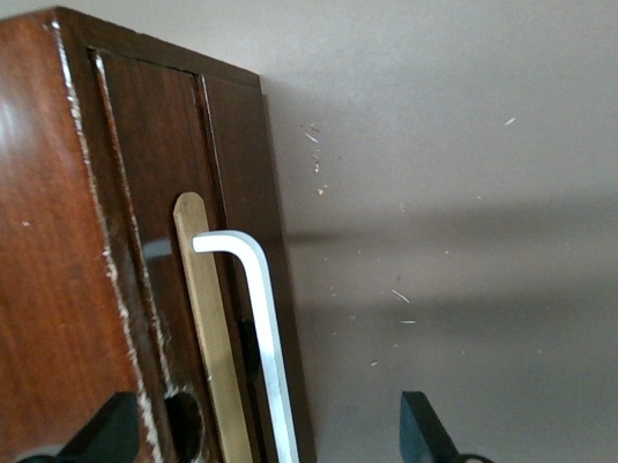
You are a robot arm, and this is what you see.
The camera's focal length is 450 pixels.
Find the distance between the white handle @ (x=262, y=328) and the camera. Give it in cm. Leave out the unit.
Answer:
20.7
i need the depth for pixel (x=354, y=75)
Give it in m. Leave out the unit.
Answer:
0.328
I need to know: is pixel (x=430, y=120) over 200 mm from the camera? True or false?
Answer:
true
